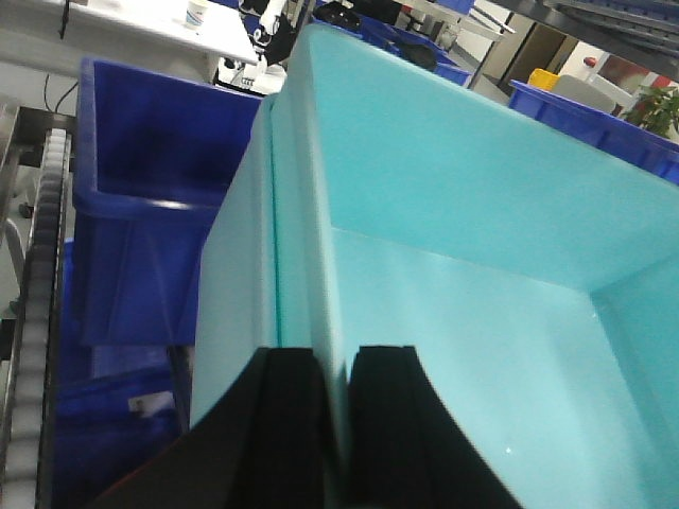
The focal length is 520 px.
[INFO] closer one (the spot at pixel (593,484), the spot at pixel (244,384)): The spot at pixel (244,384)
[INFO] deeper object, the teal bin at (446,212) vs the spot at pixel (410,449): The teal bin at (446,212)
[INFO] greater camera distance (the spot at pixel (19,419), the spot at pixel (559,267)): The spot at pixel (19,419)
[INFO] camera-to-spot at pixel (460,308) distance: 29.4 cm
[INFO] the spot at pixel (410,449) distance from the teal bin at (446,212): 22.9 cm
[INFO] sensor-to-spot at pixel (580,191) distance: 30.8 cm
